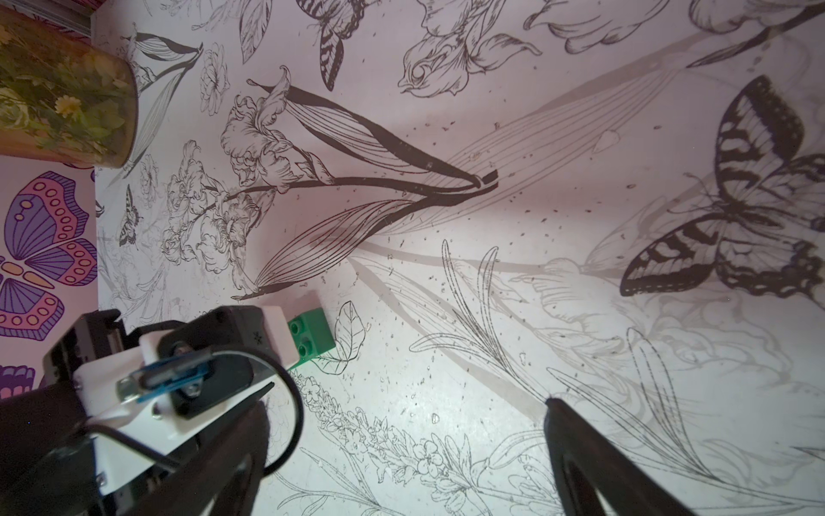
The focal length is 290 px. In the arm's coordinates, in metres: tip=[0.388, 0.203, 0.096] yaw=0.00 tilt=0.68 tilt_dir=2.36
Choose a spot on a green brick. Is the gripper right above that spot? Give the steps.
Green brick: pixel (312, 332)
Going straight down, the gripper lands at: (480, 346)
Gap right in the image ≈ -0.121 m
Gap up in the image ≈ -0.005 m, after correcting for the viewing angle (in raw pixels, the point is above the landing spot)
Image right, in the arm's axes = (cos(yaw), sin(yaw)) = (cos(0.00), sin(0.00)) = (1.000, 0.000)
Image up, in the arm's axes = (-sin(yaw), cos(yaw)) = (0.000, 1.000)
Move = gap right · image right + gap up · image up = -0.121 · (1.000, 0.000) + (-0.005) · (0.000, 1.000) = (-0.121, -0.005) m
Goal = tip + move = (0.388, 0.203) + (-0.121, -0.005) = (0.267, 0.198) m
Distance to move = √((-0.121)² + (-0.005)²) = 0.121 m
Lined up (within 0.02 m)? 0.121 ≥ 0.02, so no
